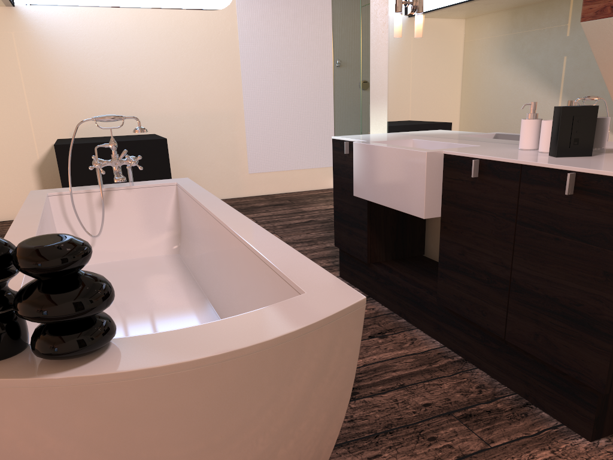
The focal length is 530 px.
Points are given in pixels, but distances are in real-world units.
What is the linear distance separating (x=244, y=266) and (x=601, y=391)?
113cm

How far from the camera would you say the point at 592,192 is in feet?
4.86

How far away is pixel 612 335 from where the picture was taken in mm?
1502

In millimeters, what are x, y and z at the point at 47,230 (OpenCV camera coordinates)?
(-1070, -84, 2192)

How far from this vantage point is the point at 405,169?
7.22 feet

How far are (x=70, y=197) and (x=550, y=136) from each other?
208 cm

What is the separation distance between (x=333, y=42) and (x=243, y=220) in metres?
4.64

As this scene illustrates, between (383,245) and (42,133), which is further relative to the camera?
(42,133)

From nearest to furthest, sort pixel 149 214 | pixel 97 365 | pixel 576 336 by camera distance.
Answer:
pixel 97 365 < pixel 576 336 < pixel 149 214

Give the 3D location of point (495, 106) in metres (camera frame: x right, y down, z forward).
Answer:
(0.81, -0.62, 2.29)

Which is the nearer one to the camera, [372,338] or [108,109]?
[372,338]

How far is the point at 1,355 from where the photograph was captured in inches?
35.3

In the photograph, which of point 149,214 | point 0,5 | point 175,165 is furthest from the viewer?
point 175,165

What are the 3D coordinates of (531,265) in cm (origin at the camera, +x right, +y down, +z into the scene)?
(74, 5, 174)

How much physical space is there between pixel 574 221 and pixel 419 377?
86cm

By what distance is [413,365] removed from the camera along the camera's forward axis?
218cm

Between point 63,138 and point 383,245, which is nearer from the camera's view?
point 383,245

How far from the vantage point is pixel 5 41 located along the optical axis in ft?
15.7

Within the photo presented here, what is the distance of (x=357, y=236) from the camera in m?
2.89

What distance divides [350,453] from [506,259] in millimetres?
842

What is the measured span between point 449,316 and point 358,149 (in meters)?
0.90

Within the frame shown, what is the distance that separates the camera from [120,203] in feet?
8.96

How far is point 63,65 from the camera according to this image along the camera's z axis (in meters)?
5.02
